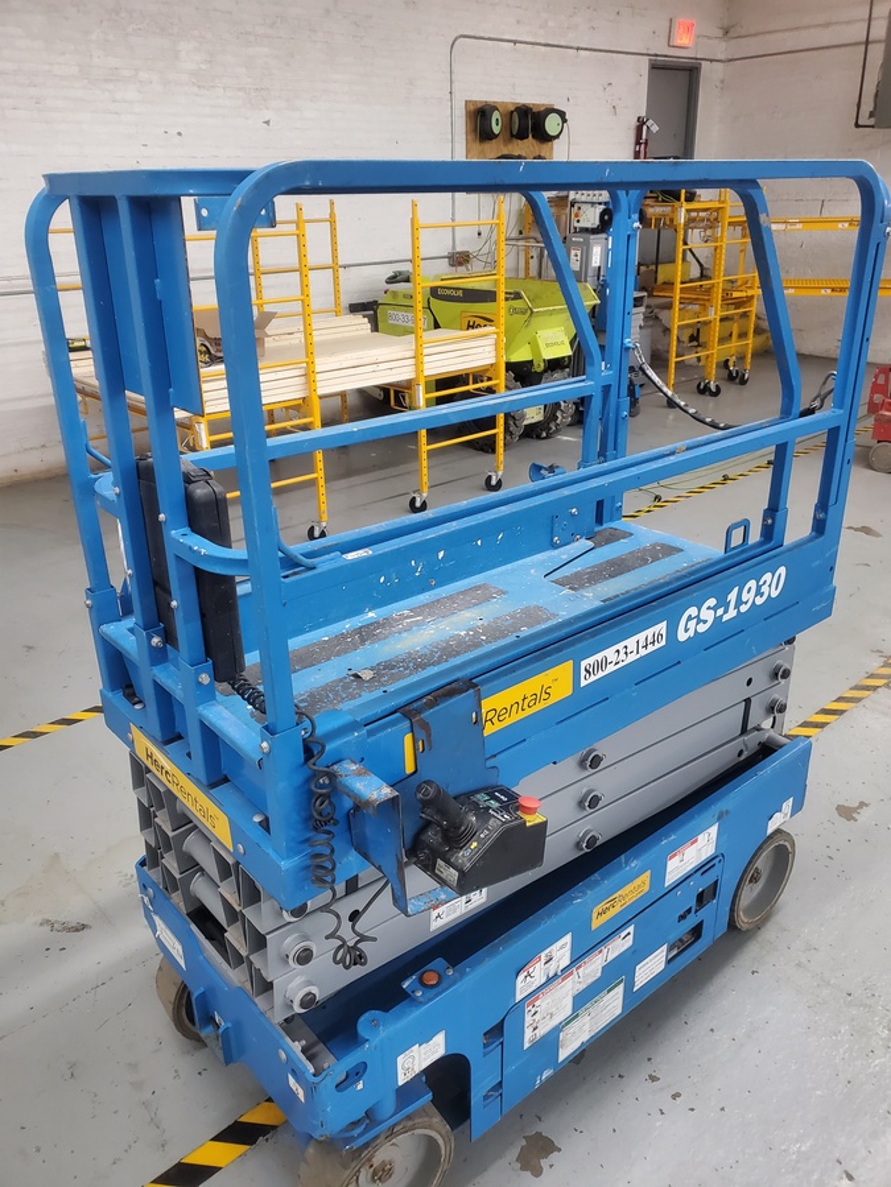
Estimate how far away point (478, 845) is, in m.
1.403
